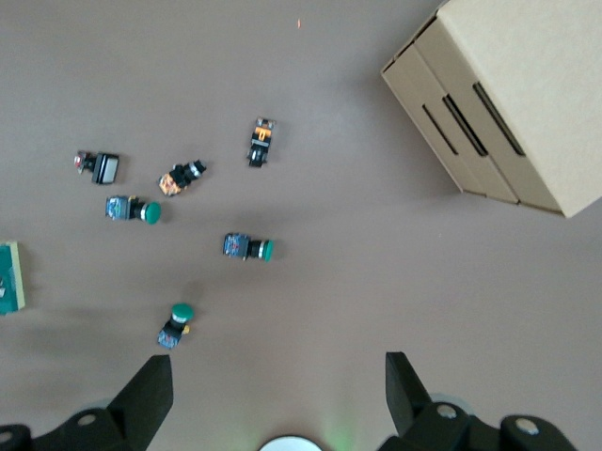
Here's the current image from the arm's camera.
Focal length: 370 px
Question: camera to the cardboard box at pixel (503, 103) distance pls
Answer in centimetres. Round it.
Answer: 34 centimetres

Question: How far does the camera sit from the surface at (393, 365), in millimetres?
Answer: 139 millimetres

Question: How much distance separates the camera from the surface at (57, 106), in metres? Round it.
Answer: 0.58 metres

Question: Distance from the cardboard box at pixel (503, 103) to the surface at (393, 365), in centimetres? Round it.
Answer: 31 centimetres

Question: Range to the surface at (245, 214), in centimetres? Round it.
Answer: 62 centimetres

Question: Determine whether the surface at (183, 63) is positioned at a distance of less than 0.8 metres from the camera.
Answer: yes

